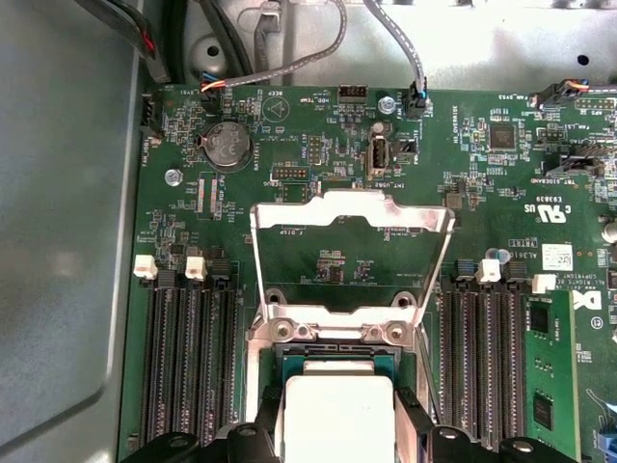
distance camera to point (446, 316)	160 millimeters
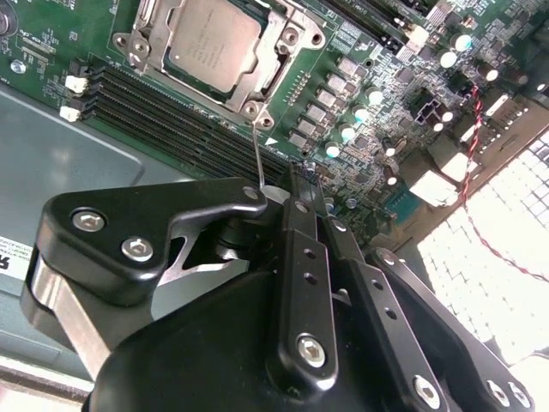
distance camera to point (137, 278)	67 millimeters
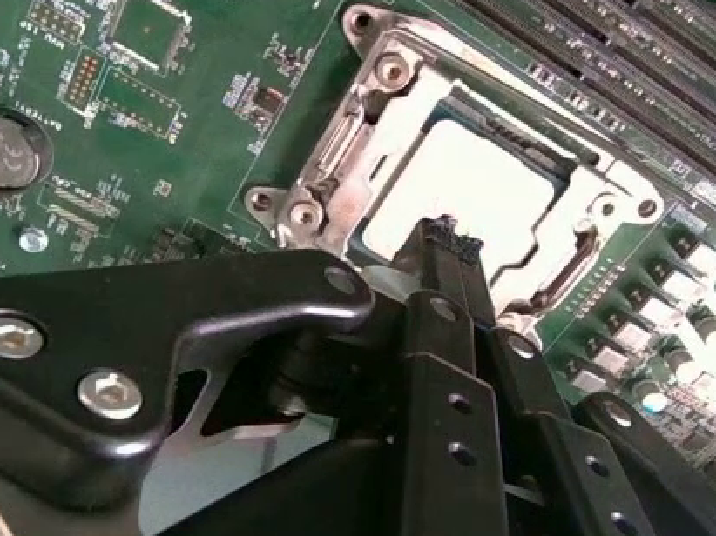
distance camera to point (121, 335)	80 millimeters
